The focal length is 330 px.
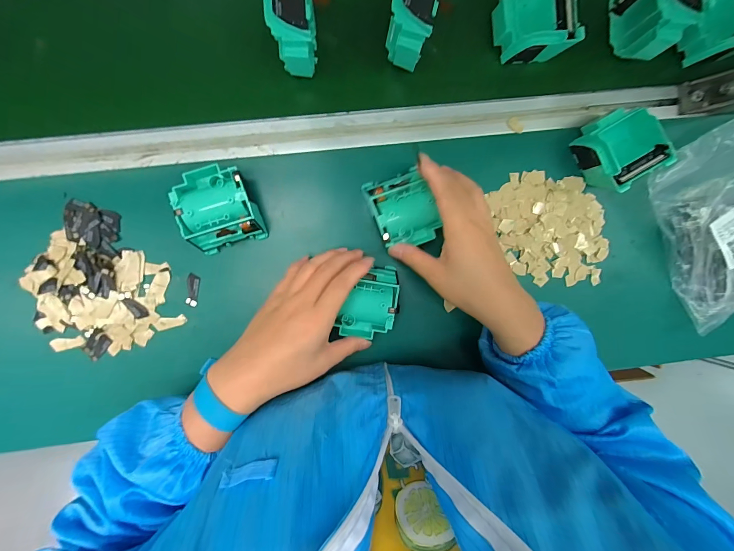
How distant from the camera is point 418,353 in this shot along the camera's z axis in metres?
0.403

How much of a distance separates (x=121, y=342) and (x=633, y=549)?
47.2 centimetres

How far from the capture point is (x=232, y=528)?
0.662 ft

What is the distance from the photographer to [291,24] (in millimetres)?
290

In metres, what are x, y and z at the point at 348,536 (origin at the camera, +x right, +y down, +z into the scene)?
(-0.009, 0.133, 0.167)

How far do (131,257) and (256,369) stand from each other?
0.692 feet

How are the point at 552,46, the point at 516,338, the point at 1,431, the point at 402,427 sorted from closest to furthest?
the point at 402,427, the point at 516,338, the point at 552,46, the point at 1,431

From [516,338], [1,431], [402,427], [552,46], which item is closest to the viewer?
[402,427]

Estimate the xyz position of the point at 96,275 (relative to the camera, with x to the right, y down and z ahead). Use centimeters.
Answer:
(-29.2, 0.0, 35.2)

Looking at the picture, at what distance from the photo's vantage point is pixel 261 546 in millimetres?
191

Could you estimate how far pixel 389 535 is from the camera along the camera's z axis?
0.636ft

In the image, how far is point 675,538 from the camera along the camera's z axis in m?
0.189

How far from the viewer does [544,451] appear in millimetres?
236

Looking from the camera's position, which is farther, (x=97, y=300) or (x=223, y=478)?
(x=97, y=300)

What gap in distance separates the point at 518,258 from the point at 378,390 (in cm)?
23.8

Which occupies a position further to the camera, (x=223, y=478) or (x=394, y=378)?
(x=394, y=378)

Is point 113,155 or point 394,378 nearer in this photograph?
point 394,378

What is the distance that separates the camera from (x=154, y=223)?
14.24 inches

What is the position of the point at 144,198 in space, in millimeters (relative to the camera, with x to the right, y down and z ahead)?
(-245, -85, 360)

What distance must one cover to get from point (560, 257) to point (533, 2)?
283 mm

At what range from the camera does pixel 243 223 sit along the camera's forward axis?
338 mm

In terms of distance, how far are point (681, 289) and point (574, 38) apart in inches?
12.33
